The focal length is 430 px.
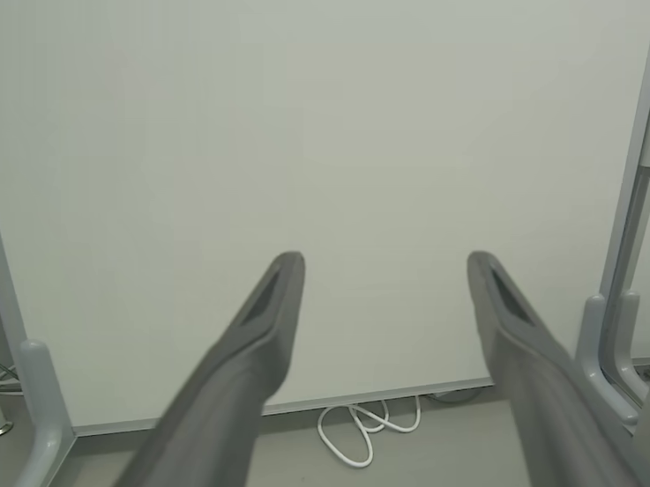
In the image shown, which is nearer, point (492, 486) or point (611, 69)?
point (611, 69)

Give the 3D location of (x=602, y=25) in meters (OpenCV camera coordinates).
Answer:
(0.422, -0.338, 0.585)

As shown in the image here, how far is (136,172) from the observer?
0.632 m

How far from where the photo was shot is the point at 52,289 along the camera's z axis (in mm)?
685

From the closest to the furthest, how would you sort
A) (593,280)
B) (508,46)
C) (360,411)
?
1. (508,46)
2. (593,280)
3. (360,411)

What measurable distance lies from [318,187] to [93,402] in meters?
0.504

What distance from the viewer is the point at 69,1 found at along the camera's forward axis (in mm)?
556

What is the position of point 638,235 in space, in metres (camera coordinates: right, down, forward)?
(0.584, -0.014, 0.715)

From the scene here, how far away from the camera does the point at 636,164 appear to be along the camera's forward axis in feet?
2.190

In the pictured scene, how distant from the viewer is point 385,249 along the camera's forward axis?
0.693 meters

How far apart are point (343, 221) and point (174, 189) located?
243 mm

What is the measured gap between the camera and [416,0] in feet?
1.864

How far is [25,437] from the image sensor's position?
2.849 feet

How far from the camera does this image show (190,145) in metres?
0.623

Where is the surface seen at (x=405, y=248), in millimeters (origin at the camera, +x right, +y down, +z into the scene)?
(132, 8, 695)

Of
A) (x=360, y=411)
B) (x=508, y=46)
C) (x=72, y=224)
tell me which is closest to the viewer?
(x=508, y=46)

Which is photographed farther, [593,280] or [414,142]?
[593,280]

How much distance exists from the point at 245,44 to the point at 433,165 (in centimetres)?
31.1

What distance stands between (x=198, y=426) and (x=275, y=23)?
1.960 ft

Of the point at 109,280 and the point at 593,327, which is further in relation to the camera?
the point at 593,327

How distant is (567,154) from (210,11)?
569 millimetres

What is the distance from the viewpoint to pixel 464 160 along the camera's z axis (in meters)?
0.649

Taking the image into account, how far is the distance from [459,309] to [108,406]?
60.3cm
